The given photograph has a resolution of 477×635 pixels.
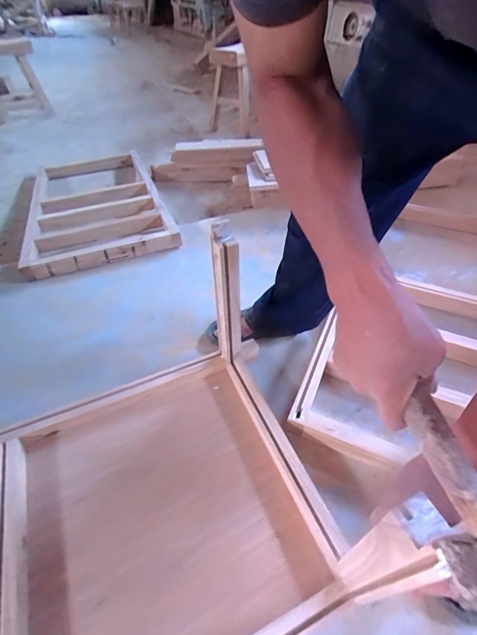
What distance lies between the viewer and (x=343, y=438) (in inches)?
28.33

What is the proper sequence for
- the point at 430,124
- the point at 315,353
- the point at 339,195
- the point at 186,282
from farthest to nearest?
the point at 186,282
the point at 315,353
the point at 430,124
the point at 339,195

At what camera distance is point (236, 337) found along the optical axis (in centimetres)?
78.4

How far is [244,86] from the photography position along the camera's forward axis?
2.081 meters

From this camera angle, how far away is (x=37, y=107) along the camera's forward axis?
211.8 centimetres

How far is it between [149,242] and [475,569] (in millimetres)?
1197

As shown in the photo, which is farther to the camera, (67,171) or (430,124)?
(67,171)

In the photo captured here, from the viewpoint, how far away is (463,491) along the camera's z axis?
24.0 cm

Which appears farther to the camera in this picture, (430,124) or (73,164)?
(73,164)

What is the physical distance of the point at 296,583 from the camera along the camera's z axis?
0.564 metres

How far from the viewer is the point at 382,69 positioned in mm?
471

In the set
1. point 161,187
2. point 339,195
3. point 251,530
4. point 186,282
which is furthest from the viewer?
point 161,187

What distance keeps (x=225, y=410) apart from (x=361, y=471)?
0.323m

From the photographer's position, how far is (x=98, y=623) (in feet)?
1.758

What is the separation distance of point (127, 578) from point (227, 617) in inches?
6.90

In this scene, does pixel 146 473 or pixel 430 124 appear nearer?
pixel 430 124

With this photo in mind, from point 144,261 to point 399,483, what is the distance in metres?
1.072

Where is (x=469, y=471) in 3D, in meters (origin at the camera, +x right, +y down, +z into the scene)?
(0.167, 0.111, 0.245)

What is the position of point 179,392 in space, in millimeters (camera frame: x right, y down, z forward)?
(-143, 183, 826)

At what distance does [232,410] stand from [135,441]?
227 millimetres

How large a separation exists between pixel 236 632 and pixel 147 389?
47.7 cm

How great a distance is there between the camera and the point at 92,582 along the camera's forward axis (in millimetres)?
567

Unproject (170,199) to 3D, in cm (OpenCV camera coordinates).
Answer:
(-32.9, -57.2, 163.8)
